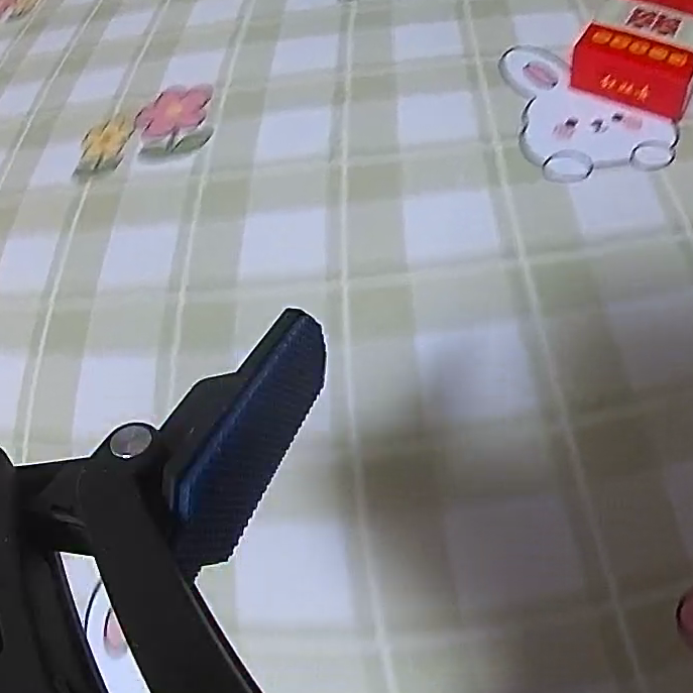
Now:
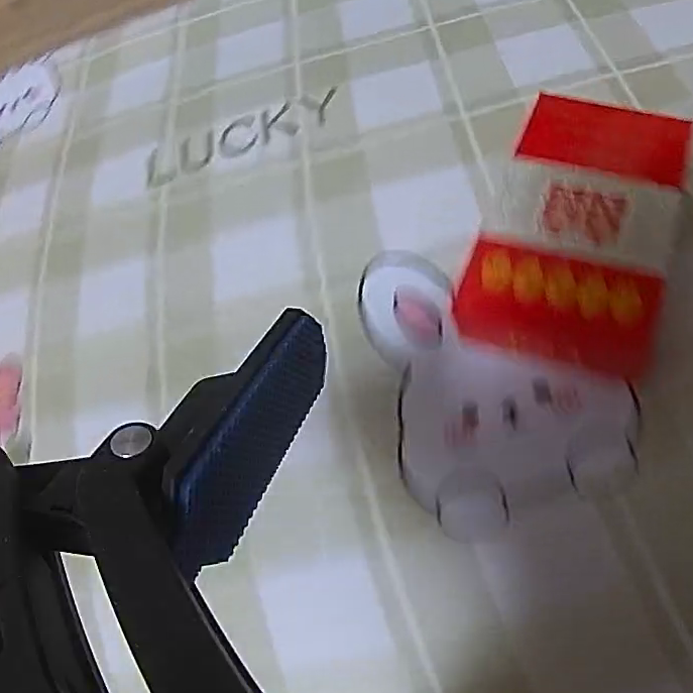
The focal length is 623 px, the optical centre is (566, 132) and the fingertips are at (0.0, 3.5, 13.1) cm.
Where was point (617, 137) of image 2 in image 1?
out of view
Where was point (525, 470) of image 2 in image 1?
[604, 155]
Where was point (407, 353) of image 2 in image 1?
[531, 90]
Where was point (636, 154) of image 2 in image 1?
[686, 4]
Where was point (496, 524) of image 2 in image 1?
[582, 174]
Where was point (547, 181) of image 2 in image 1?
[631, 7]
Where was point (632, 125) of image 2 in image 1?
out of view
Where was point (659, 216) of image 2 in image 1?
out of view
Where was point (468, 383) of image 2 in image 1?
[570, 109]
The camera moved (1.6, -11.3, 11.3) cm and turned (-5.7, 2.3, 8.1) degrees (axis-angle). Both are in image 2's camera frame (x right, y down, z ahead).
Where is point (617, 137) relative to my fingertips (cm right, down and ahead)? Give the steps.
Match in image 1: out of view, so can't triangulate
Estimated depth ≈ 20.4 cm
Right of the camera = (x − centre x) × depth ÷ focal length = (617 − 566) × 20.4 ÷ 623 = 1.7 cm
Down from the camera = (y − centre y) × depth ÷ focal length = (137 − 132) × 20.4 ÷ 623 = 0.2 cm
Offset = (right, down, depth) − fingertips = (1.7, 0.2, 20.4) − (0.0, 3.5, 13.1) = (1.7, -3.3, 7.3) cm
Between the fingers? no
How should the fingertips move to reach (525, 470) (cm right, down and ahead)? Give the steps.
Match in image 1: (604, 155)
Lens distortion: too large to triangulate
Estimated depth ≈ 15.4 cm
Right of the camera ≈ -1.1 cm
Down from the camera ≈ 9.4 cm
Offset = (right, down, depth) − fingertips = (-1.1, 9.4, 15.4) − (0.0, 3.5, 13.1) = (-1.1, 5.9, 2.3) cm
Between the fingers? no
